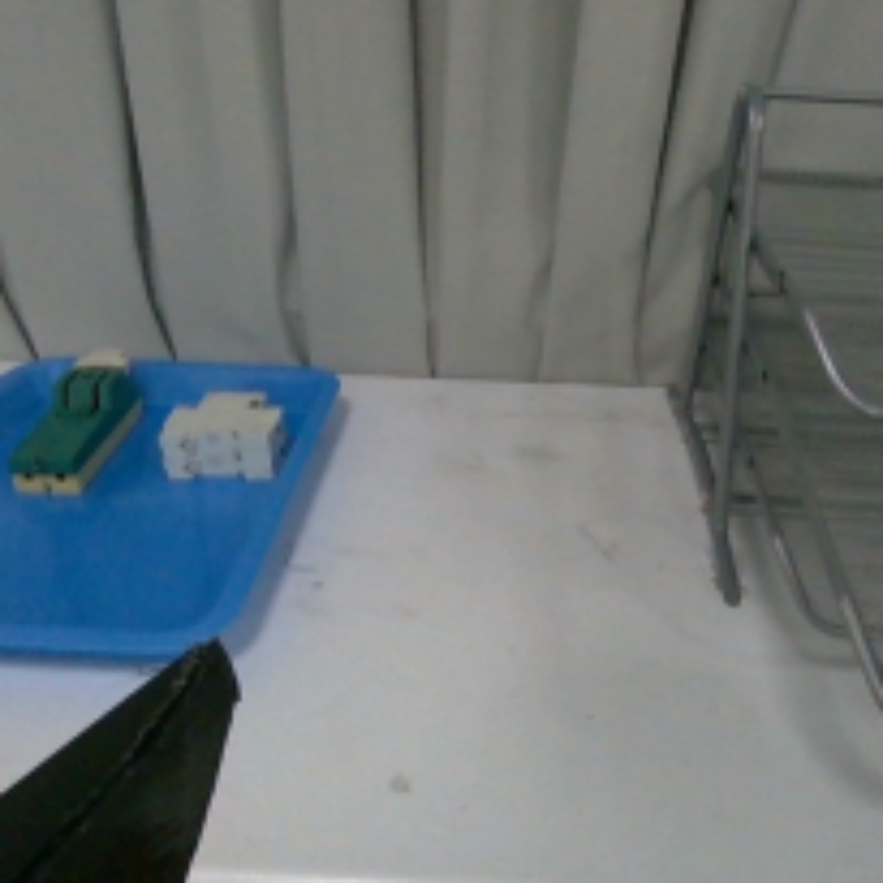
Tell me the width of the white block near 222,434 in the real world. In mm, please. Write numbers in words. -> eighty-four millimetres
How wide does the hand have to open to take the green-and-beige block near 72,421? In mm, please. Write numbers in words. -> fifty-eight millimetres
